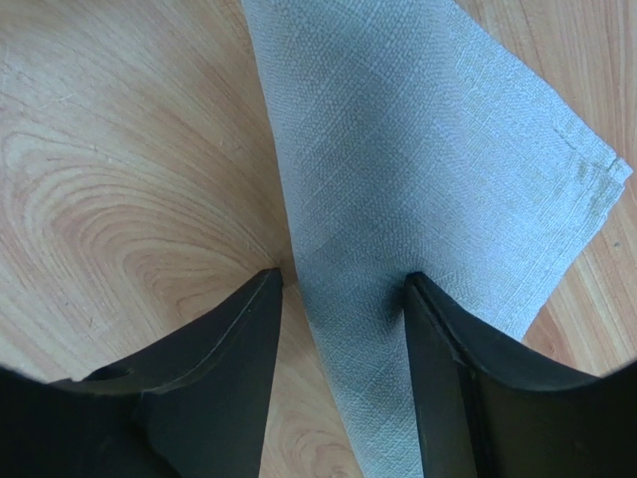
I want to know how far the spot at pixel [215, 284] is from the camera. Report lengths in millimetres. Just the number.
150
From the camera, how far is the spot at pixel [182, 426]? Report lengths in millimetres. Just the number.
66
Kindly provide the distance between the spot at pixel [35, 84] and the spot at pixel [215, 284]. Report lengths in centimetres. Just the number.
7.1
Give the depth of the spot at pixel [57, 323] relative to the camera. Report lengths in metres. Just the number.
0.141
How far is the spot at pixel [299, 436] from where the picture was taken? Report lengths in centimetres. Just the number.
17.6
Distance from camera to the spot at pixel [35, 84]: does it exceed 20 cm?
No
